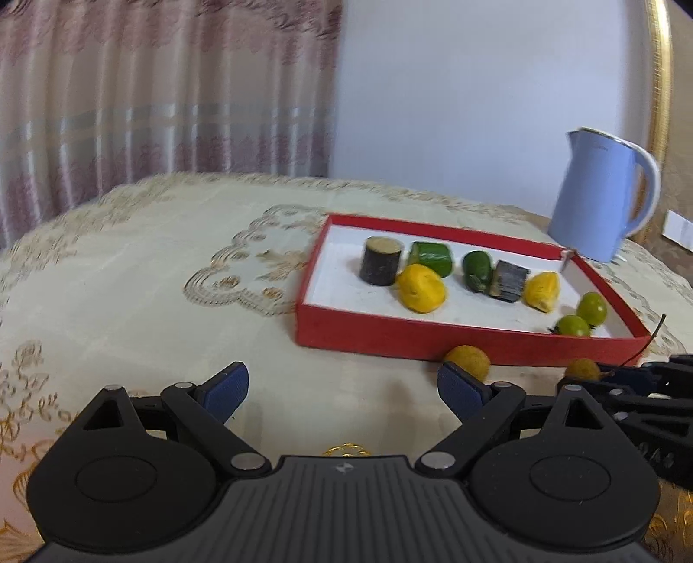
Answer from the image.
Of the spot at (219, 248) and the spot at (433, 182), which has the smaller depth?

The spot at (219, 248).

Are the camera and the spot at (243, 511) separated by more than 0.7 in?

Yes.

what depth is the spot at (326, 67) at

~45.6 in.

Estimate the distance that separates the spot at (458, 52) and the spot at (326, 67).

~21.9 in.

